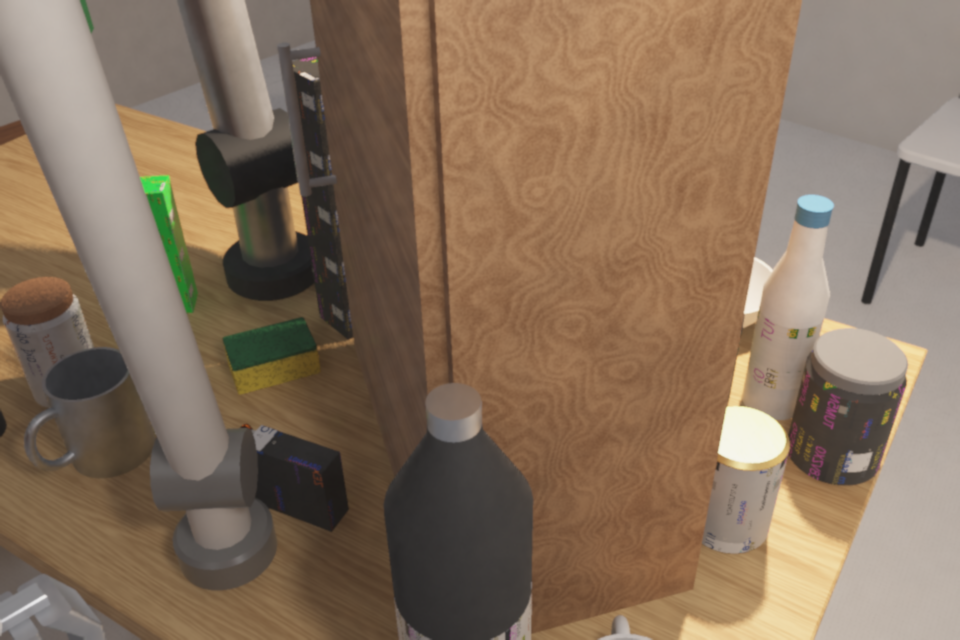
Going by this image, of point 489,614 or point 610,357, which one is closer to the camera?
point 489,614

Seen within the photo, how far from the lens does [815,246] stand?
2.716ft

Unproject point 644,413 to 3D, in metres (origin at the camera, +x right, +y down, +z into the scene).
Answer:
(0.111, 0.063, 0.629)

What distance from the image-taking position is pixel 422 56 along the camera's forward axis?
450mm

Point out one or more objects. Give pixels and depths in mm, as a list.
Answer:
- can (745,481): 742 mm
- sponge (271,355): 971 mm

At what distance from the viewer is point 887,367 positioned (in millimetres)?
799

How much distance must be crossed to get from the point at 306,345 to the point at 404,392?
0.326 metres

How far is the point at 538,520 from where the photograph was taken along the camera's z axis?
2.173ft

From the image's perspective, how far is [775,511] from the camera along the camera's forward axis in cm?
83.7

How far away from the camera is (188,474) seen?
28.09 inches

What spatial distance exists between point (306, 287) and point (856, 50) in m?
2.677

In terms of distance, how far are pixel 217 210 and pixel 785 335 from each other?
0.795 meters

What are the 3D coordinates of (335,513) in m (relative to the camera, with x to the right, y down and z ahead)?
(-0.128, 0.172, 0.825)

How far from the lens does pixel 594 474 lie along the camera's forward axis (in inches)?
25.63

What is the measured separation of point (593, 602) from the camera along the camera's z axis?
741mm

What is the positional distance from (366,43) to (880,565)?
1.672m

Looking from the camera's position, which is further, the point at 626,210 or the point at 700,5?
the point at 626,210

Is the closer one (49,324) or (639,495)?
(639,495)
